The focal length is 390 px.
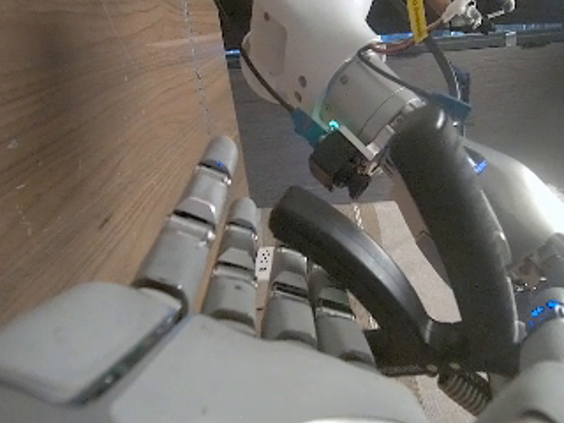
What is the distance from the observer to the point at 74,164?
31.9 centimetres

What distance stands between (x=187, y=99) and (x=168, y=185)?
154 mm

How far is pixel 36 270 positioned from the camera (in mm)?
267

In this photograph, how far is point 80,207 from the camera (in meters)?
0.318

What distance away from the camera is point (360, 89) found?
0.257 m

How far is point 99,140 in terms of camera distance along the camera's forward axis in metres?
0.357

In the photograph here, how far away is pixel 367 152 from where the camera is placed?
25.6 cm

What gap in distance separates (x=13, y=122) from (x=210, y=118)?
1.464 ft

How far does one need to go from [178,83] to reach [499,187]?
44.7 cm

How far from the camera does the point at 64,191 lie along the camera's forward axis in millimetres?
304

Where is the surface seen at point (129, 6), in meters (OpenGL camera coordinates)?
(-0.148, 0.188, -0.438)

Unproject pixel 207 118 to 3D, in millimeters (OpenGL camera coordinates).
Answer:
(-116, 136, -679)

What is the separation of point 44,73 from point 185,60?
322 mm

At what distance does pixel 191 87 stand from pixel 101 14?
229mm

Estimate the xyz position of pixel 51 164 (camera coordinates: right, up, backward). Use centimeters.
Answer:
(-15.2, 2.7, -29.4)

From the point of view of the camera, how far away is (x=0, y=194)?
0.249m

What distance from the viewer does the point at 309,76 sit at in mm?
271

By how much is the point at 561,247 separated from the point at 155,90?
43.0 centimetres
